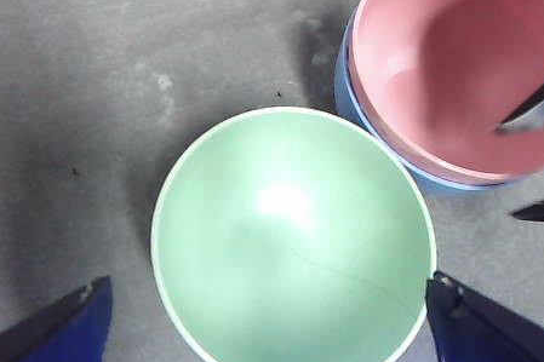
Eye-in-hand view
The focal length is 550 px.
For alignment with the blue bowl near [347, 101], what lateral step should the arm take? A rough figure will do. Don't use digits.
right by five centimetres
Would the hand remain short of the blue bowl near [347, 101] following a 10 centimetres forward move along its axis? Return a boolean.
true
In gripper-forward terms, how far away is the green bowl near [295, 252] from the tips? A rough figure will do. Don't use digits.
twenty centimetres
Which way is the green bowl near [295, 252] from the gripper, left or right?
right
